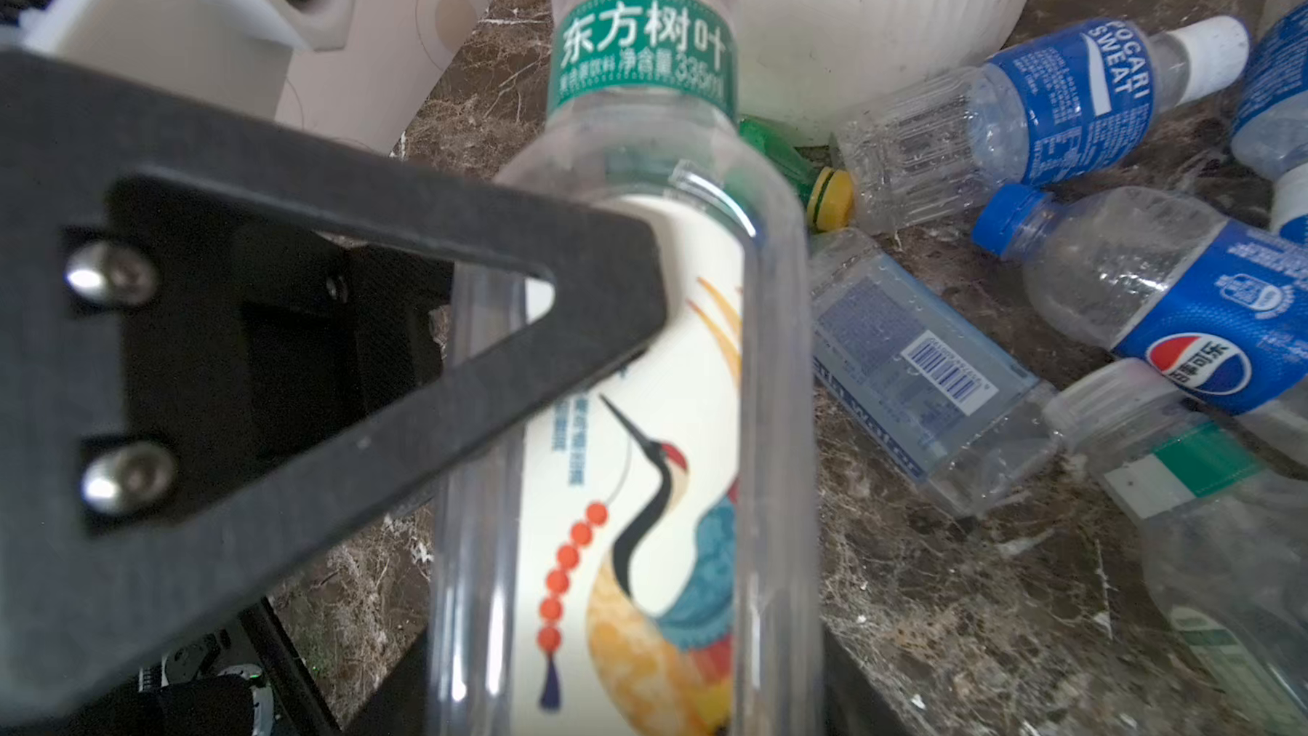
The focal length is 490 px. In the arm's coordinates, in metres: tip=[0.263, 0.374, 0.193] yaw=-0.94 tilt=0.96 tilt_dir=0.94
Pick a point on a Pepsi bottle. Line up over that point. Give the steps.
Pepsi bottle: pixel (1197, 318)
Where the gripper would land: (621, 621)
Gap right in the image ≈ 0.171 m
Gap up in the image ≈ 0.086 m
Image right, in the arm's axes = (cos(yaw), sin(yaw)) = (cos(-0.94), sin(-0.94)) = (0.590, -0.808)
Image up, in the arm's axes = (-sin(yaw), cos(yaw)) = (0.808, 0.590)
Move = gap right × image right + gap up × image up = 0.171 × (0.590, -0.808) + 0.086 × (0.808, 0.590) = (0.170, -0.087) m
New position = tip + move = (0.263, 0.374) + (0.170, -0.087) = (0.433, 0.287) m
Distance to move = √(0.170² + (-0.087)²) = 0.191 m
Lined up to begin with (within 0.02 m)? 0.191 ≥ 0.02, so no
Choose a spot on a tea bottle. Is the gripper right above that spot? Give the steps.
Tea bottle: pixel (654, 378)
Where the gripper would land: (621, 621)
Gap right in the image ≈ 0.022 m
Gap up in the image ≈ 0.030 m
Image right, in the arm's axes = (cos(yaw), sin(yaw)) = (cos(-0.94), sin(-0.94)) = (0.590, -0.808)
Image up, in the arm's axes = (-sin(yaw), cos(yaw)) = (0.808, 0.590)
Move = gap right × image right + gap up × image up = 0.022 × (0.590, -0.808) + 0.030 × (0.808, 0.590) = (0.037, 0.000) m
New position = tip + move = (0.263, 0.374) + (0.037, 0.000) = (0.300, 0.374) m
Distance to move = √(0.037² + 0.000²) = 0.037 m
Lined up (within 0.02 m)? 0.037 ≥ 0.02, so no
